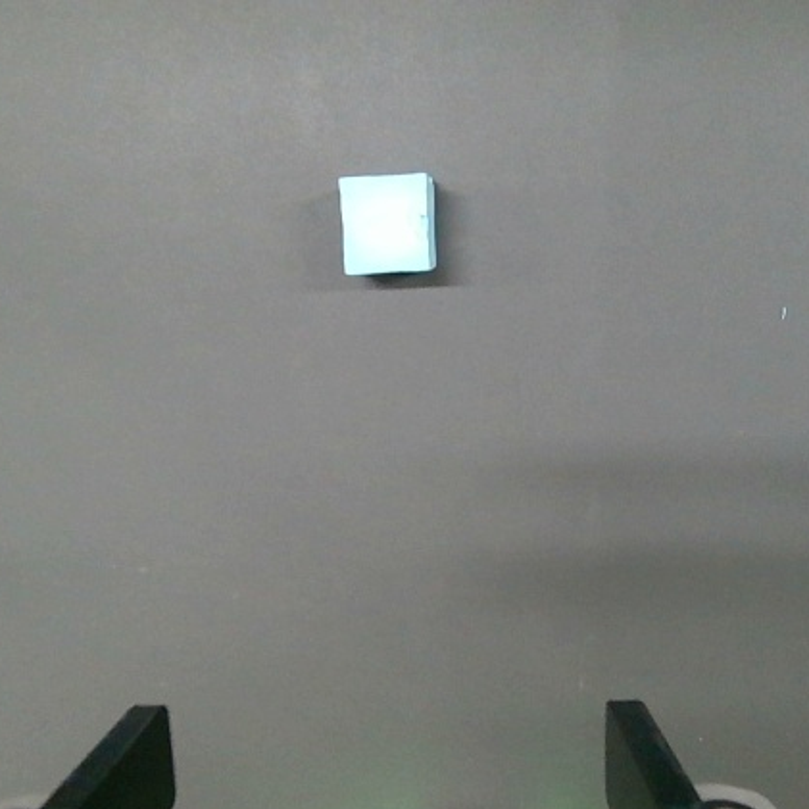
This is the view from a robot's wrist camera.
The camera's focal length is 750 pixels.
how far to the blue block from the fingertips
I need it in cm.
About 38.8 cm from the blue block.
